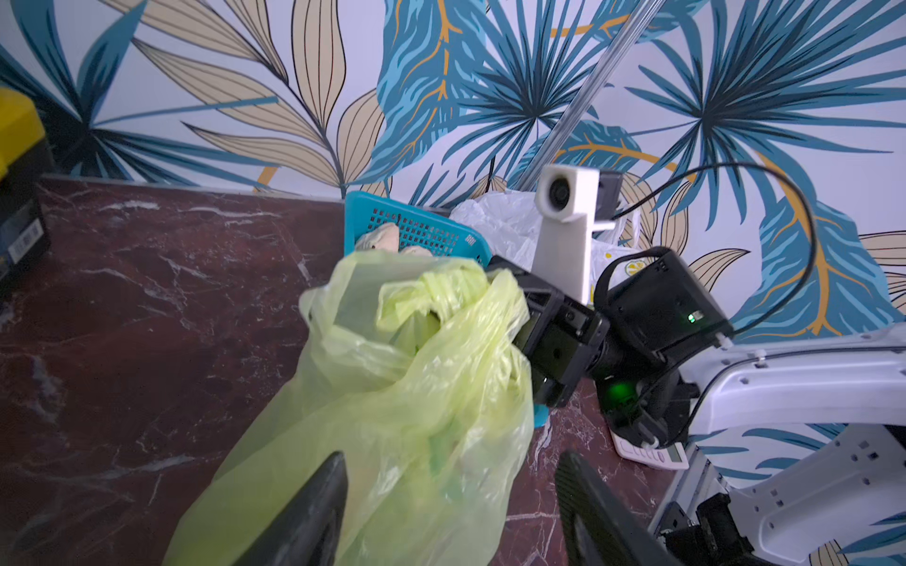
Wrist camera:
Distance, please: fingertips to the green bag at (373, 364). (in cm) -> 6.5
